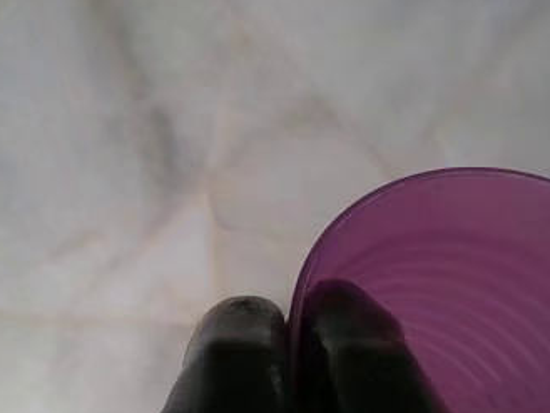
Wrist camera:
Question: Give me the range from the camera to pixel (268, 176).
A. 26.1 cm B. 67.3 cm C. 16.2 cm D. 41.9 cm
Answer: B. 67.3 cm

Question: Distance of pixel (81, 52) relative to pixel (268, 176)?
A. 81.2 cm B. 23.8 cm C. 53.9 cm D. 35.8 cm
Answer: B. 23.8 cm

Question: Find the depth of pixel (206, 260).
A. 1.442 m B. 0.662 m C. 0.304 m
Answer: B. 0.662 m

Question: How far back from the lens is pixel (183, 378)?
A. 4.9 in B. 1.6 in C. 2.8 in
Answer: C. 2.8 in

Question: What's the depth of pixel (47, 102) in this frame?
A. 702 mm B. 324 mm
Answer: A. 702 mm

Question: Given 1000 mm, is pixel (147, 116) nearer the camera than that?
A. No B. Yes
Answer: B. Yes

